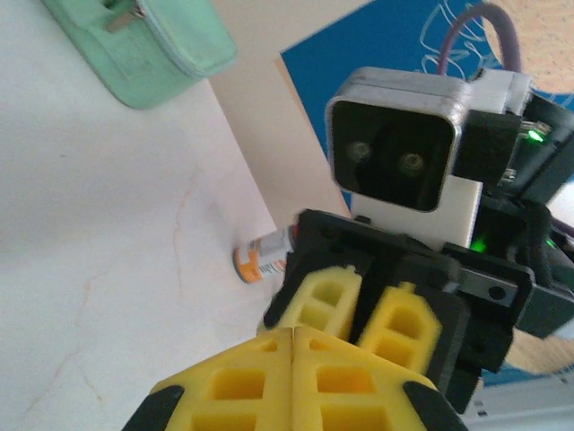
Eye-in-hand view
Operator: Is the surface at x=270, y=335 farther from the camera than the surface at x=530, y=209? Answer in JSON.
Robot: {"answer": false}
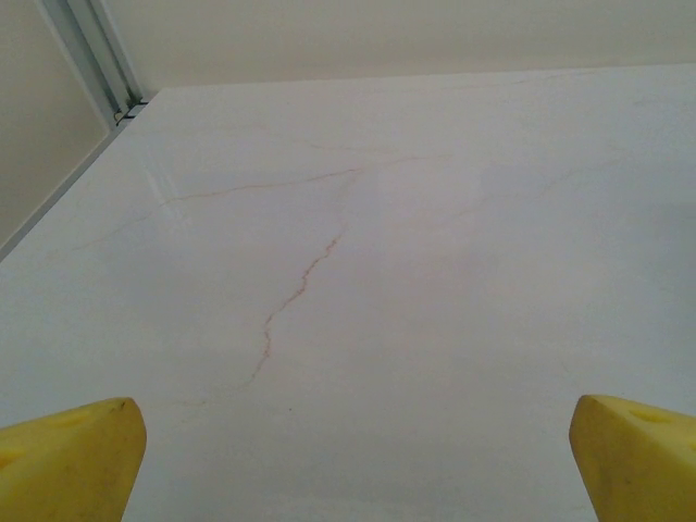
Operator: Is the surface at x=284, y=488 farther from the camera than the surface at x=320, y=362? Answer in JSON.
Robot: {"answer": false}
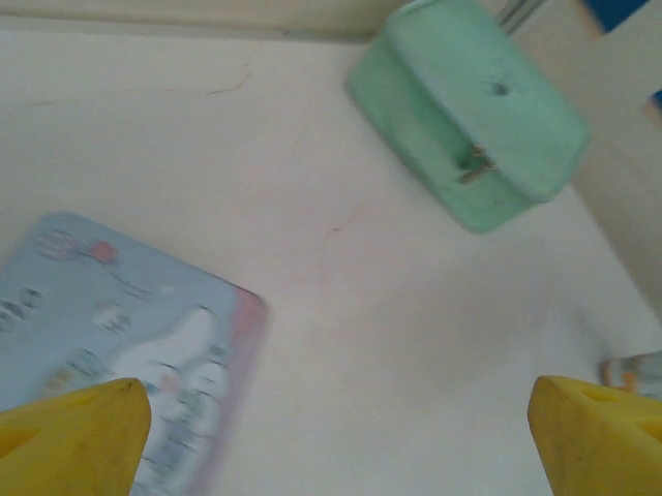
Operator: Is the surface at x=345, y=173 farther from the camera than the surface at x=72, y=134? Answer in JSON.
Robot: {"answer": true}
